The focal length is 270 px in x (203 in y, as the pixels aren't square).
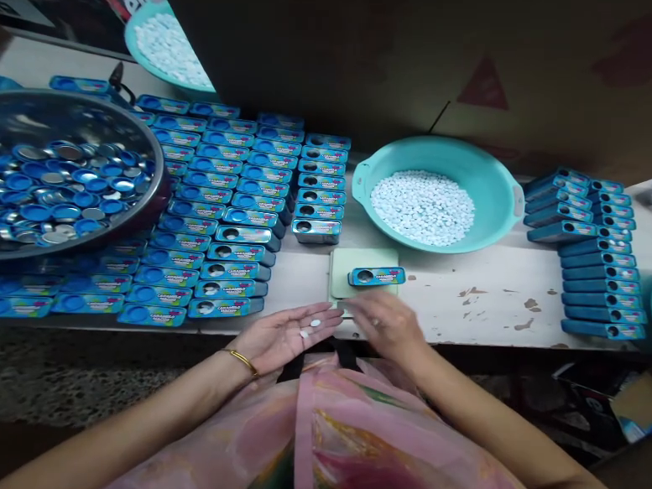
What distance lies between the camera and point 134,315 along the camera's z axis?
1.451 feet

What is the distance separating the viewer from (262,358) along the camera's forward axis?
31.4 cm

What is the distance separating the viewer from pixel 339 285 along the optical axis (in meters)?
0.493

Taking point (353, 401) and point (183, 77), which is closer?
point (353, 401)

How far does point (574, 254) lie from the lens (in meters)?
0.512

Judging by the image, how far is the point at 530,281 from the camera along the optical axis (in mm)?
535

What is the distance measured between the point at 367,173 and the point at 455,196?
24.0cm

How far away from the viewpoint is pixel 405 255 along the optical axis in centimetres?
53.7

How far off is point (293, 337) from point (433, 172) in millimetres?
535

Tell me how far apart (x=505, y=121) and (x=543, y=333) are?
0.579m

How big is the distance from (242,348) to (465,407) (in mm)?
246

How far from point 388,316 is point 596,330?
1.616 ft

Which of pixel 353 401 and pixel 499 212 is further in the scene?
pixel 499 212

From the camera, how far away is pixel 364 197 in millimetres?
460

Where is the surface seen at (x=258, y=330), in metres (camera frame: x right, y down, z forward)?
(-0.072, 0.129, 0.317)

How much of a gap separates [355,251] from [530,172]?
522 mm

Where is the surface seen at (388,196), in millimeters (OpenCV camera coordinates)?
(138, -139, 565)

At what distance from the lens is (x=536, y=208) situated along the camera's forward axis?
538mm

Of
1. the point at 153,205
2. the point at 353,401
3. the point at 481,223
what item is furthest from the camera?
the point at 481,223

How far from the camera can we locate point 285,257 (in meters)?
0.561

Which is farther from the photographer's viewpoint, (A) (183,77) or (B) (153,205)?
(A) (183,77)

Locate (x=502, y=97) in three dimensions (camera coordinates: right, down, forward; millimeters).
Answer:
(274, -307, 372)

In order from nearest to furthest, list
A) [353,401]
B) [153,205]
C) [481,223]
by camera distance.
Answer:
[353,401] → [153,205] → [481,223]
